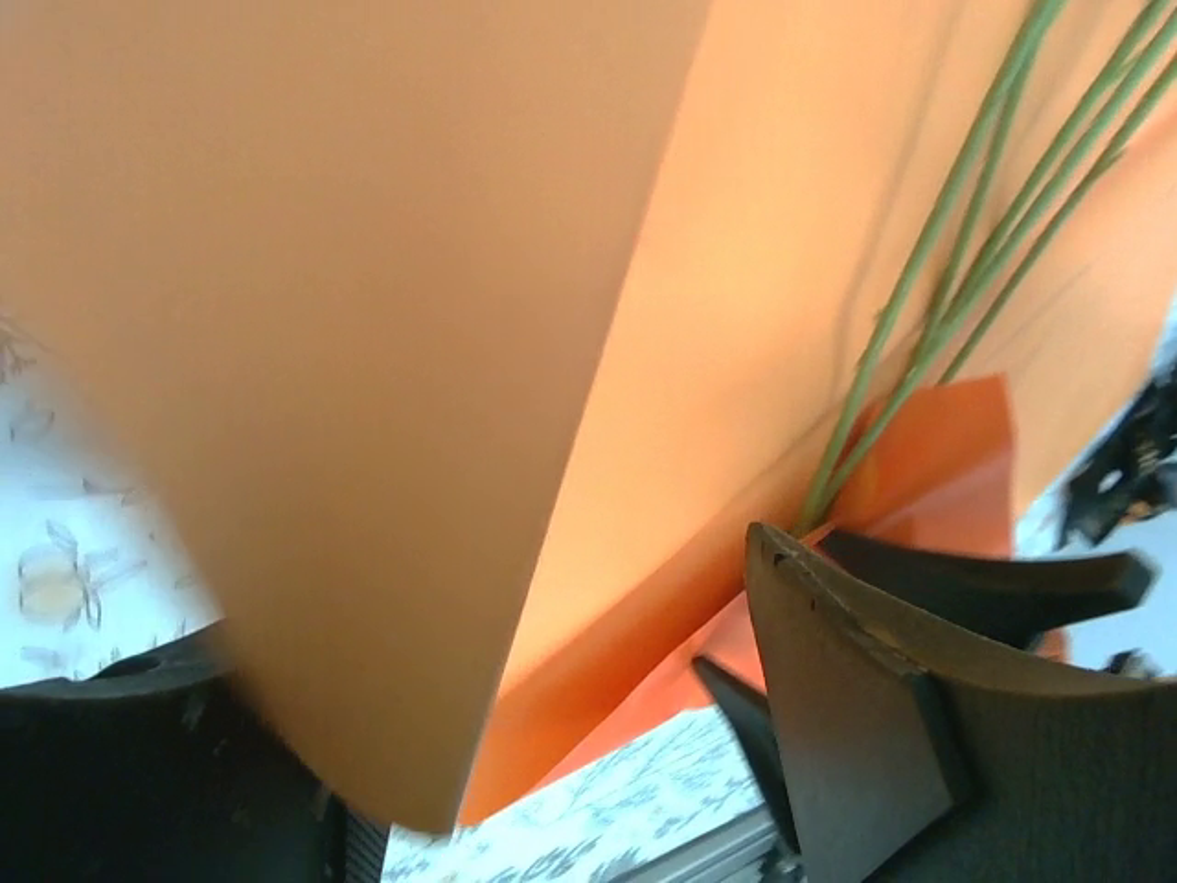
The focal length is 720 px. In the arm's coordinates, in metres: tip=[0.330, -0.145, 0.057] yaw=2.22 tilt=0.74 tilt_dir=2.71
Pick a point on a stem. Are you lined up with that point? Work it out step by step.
Stem: at (933, 221)
Going straight down, the gripper lands at: (469, 440)
Error right in the image ~ 0.193 m
Error up in the image ~ 0.026 m
Image right, in the arm's axes = (cos(yaw), sin(yaw)) = (cos(2.22), sin(2.22)) = (-0.605, 0.797)
Image up, in the arm's axes = (-sin(yaw), cos(yaw)) = (-0.797, -0.605)
Move = error right * image right + error up * image up = 0.193 * (-0.605, 0.797) + 0.026 * (-0.797, -0.605) = (-0.137, 0.138) m
Goal = tip + move = (0.330, -0.145) + (-0.137, 0.138) = (0.193, -0.007) m
Distance to move = sqrt((-0.137)**2 + 0.138**2) = 0.194 m
Lined up (within 0.02 m)? 0.194 >= 0.02, so no
